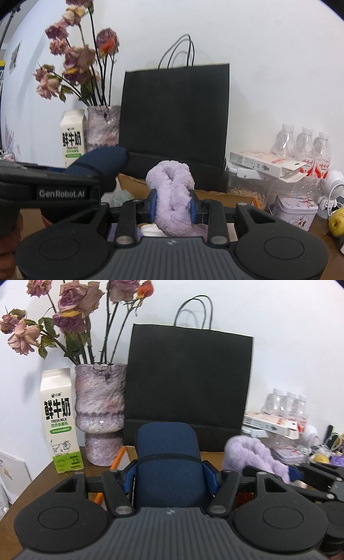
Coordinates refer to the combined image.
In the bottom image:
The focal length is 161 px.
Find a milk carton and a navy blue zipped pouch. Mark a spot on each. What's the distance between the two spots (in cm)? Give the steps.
Milk carton: pixel (60, 420), depth ≈ 27.4 cm
Navy blue zipped pouch: pixel (167, 452), depth ≈ 13.7 cm
Difference across the image ≈ 22.8 cm
Depth difference = 27.4 - 13.7 = 13.7 cm
Straight-line distance = sqrt(difference across the image^2 + depth difference^2) = sqrt(22.8^2 + 13.7^2) = 26.6 cm
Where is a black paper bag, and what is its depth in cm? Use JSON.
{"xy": [189, 383], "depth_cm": 30.3}
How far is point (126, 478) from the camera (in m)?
0.102
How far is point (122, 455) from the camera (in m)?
0.298
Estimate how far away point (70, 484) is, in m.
0.078
